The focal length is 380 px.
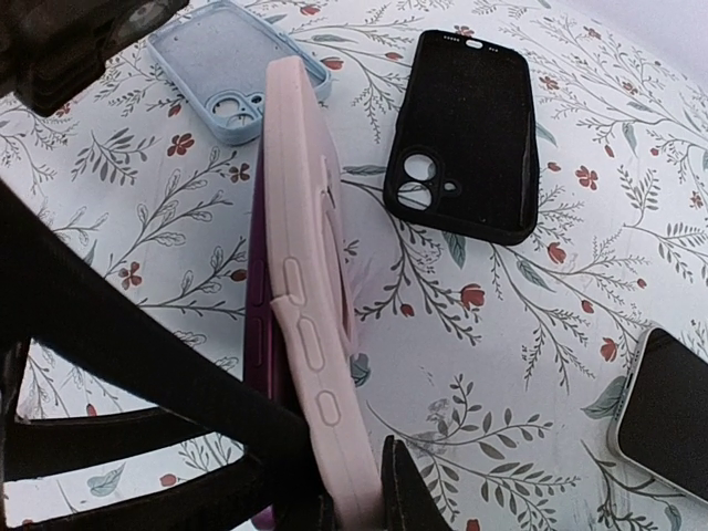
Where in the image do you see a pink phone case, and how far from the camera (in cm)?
(304,243), 8.2 cm

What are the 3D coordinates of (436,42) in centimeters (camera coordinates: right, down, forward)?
(5.4, -14.8, 22.0)

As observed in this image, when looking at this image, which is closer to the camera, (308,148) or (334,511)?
(334,511)

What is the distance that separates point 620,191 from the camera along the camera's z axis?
0.187m

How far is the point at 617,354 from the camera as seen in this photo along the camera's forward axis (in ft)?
0.498

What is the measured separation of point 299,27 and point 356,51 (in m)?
0.052

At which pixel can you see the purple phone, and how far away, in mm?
[257, 321], 82 mm

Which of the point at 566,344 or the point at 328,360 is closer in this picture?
the point at 328,360

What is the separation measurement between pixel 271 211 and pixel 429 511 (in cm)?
7.0

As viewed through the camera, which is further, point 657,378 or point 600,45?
point 600,45

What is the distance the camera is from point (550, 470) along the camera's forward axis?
0.435 feet

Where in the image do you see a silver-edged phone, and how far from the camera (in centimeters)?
(669, 415), 13.1 centimeters

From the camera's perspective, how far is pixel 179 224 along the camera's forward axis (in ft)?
0.564

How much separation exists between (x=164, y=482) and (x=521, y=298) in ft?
0.586

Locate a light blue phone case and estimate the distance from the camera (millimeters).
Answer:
(205,50), 219 millimeters

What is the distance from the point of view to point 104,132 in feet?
0.643

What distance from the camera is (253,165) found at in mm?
185

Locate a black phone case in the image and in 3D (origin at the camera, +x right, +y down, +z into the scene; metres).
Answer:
(471,144), at (0.061, -0.063, 0.188)

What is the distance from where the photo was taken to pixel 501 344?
0.154m

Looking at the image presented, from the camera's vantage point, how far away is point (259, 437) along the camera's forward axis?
0.204 feet

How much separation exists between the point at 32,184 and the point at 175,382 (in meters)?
0.242

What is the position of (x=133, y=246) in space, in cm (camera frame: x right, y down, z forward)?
(-11.2, -0.9, 16.7)
